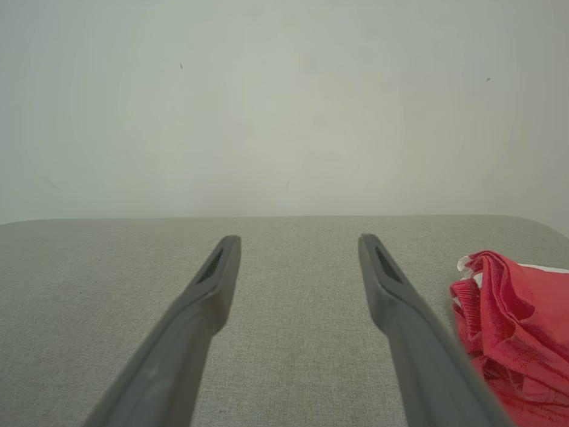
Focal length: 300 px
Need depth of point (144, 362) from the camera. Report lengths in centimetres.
Its depth is about 6.3 cm.
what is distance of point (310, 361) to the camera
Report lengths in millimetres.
The camera is 245 mm from point (310, 361).
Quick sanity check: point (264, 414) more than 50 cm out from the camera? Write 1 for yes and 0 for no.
0
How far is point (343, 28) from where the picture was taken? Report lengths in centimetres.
Point (343, 28) sits about 49.3 cm away.
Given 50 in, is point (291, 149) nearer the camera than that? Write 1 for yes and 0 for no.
1
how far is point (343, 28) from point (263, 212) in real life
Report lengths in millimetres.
Estimated: 390 mm.
